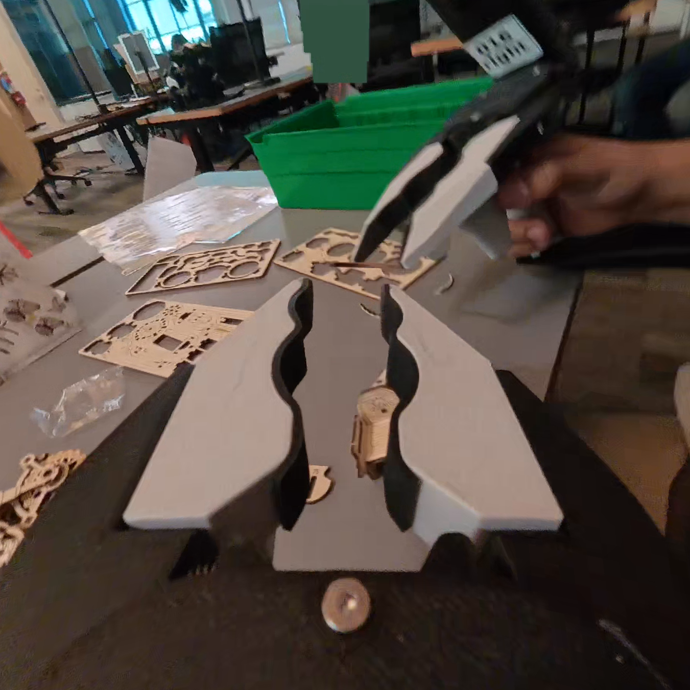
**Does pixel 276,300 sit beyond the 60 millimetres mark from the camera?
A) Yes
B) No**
A)

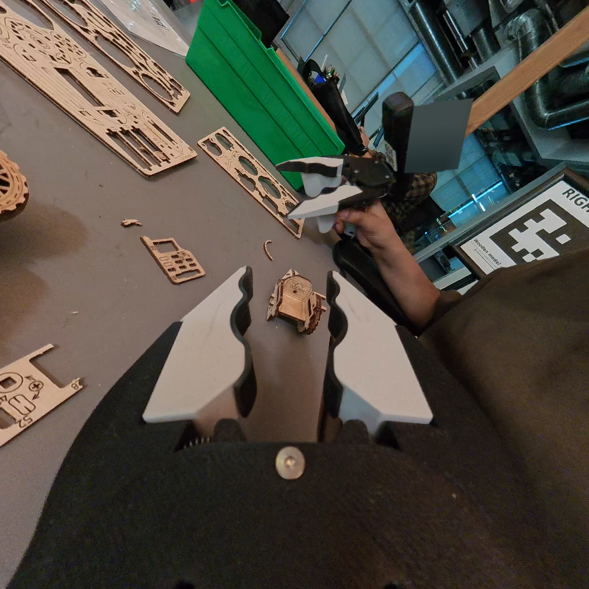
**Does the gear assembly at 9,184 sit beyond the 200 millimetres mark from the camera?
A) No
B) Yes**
A)

